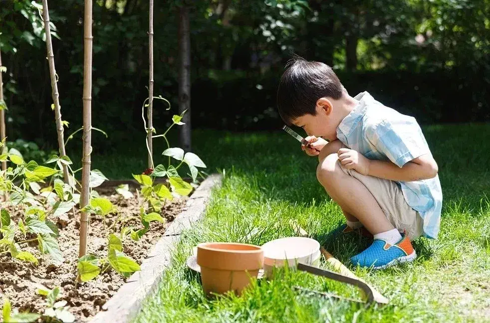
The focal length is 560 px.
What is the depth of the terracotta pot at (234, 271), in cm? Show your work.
Opposite edges: (196, 261), (263, 261)
Physical span ≈ 19.2 cm
Apparent span = 263 - 196 = 67 px
Depth = focal length × physical span / apparent span = 560 × 19.2 / 67 = 160.5 cm
